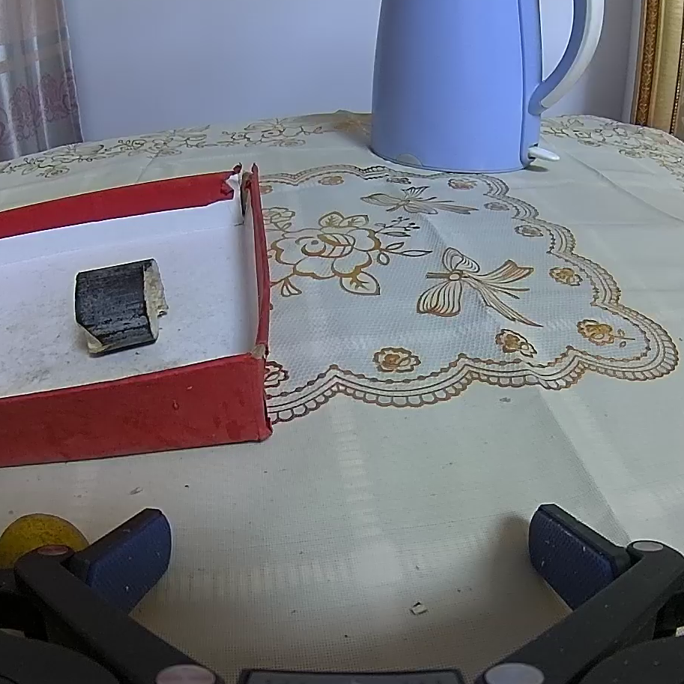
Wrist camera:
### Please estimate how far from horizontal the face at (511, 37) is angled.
Around 85°

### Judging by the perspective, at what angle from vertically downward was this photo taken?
Around 56°

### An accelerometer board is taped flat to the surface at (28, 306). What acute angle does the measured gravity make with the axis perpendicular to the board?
Around 2°

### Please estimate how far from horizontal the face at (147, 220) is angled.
Around 67°

